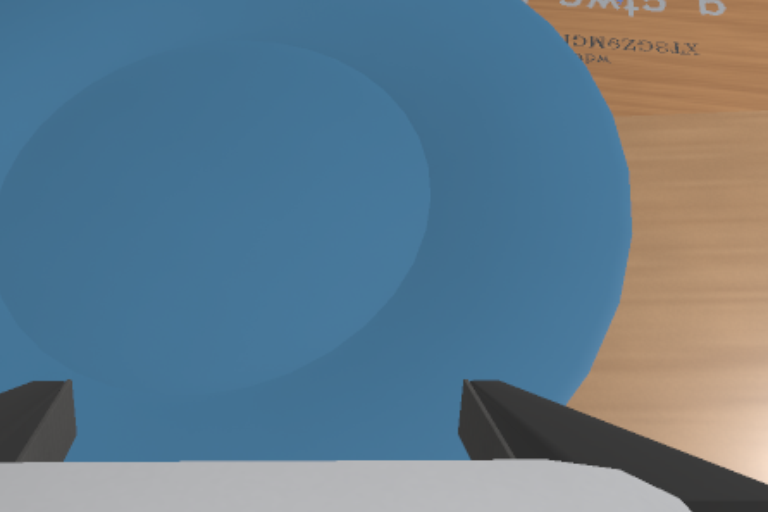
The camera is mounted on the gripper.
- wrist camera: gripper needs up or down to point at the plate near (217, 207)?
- up
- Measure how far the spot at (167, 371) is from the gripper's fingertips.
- about 6.7 cm
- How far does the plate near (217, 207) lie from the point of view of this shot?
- about 19.1 cm
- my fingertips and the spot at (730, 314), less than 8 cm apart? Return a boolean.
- false
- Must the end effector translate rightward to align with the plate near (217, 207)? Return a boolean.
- false
